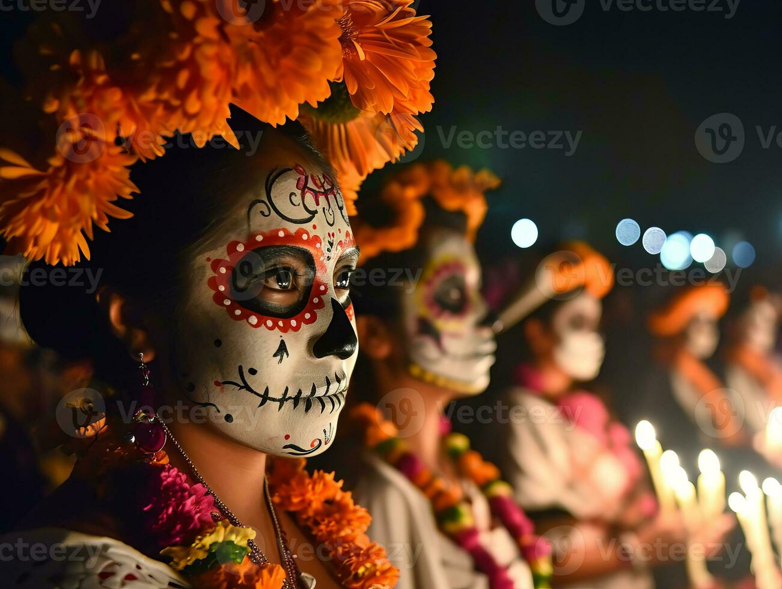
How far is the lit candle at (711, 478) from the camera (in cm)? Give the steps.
Edge pixels: (710, 449), (711, 516)
Physical size ≈ 19.7 cm
Size in pixels = √((711 − 710)² + (516 − 449)²) = 67 px
Focal length ≈ 730 px
Distance = focal length × physical size / size in pixels = 730 × 19.7 / 67 = 214.6 cm
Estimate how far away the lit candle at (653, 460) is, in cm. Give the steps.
Edge pixels: (640, 421), (672, 511)
Physical size ≈ 27.8 cm
Size in pixels = √((672 − 640)² + (511 − 421)²) = 96 px
Distance = focal length × physical size / size in pixels = 730 × 27.8 / 96 = 211.4 cm
